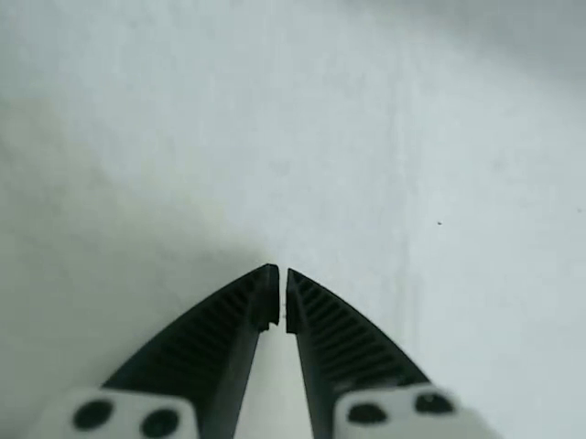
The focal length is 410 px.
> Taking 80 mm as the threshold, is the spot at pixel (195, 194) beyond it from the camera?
yes
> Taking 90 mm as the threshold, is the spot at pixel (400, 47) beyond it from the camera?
yes
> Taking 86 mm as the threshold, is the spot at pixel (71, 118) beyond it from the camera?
yes
